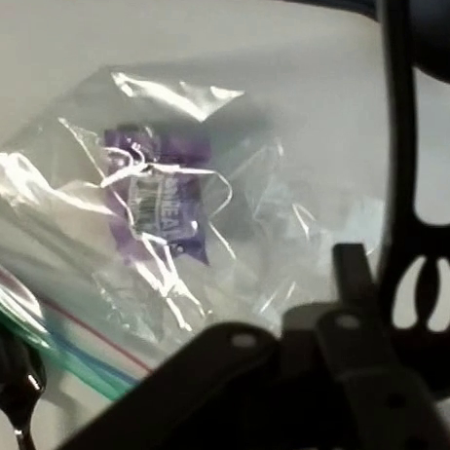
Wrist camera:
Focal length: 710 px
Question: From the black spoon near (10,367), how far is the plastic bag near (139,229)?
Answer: 89mm

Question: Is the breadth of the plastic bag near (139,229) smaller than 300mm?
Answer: Yes

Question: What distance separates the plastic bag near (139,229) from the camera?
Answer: 310mm

